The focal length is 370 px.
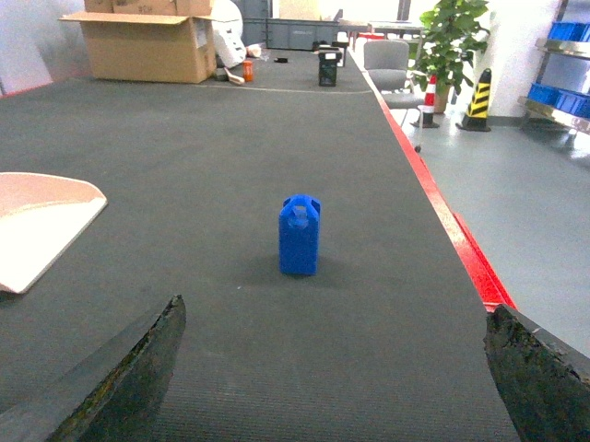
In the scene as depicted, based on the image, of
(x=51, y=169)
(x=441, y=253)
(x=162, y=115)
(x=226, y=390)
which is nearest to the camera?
(x=226, y=390)

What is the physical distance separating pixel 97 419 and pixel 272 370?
11.51 inches

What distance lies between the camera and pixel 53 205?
0.583 m

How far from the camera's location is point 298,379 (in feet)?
1.095

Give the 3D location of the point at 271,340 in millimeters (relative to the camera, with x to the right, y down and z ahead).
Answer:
(-32, 113, 370)

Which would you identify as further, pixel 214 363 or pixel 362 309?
pixel 362 309

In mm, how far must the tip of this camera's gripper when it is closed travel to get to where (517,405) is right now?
80

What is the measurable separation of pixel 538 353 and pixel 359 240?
456 mm

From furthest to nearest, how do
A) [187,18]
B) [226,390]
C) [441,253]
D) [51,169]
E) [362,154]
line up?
[187,18] → [362,154] → [51,169] → [441,253] → [226,390]

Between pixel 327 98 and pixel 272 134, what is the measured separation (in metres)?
0.527

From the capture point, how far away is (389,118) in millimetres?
1170

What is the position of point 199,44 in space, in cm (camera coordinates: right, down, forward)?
(-44.7, -79.3, 157.5)

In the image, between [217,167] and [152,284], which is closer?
[152,284]

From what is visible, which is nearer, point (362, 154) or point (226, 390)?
point (226, 390)

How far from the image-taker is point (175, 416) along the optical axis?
306mm

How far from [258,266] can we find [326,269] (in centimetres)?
8.8

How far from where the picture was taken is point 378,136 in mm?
997

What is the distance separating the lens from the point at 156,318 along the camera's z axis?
8.6cm

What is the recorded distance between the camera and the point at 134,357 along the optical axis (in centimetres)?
7.5

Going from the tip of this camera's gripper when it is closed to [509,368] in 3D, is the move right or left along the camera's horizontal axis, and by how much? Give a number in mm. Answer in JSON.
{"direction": "right", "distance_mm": 64}

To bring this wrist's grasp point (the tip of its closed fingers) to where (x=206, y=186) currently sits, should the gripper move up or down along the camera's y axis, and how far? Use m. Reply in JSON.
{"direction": "up", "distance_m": 0.101}

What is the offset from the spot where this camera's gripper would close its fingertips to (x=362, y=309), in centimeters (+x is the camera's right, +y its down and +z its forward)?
(5.7, 6.8, 30.9)

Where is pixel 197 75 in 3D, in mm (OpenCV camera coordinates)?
(-454, -661, 1575)

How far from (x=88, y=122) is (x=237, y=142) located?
1.506 feet

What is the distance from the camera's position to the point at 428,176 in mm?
769

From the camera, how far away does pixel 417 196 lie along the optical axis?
67.8 centimetres

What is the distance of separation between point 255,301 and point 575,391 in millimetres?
366
